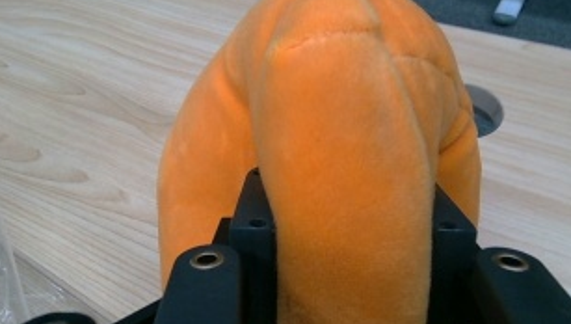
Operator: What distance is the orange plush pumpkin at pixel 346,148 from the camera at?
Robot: 0.069 m
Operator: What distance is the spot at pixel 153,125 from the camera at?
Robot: 0.298 m
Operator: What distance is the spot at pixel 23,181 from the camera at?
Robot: 0.283 m
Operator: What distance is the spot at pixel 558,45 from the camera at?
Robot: 1.188 m
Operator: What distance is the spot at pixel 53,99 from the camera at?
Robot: 0.333 m
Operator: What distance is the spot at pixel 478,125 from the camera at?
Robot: 0.260 m
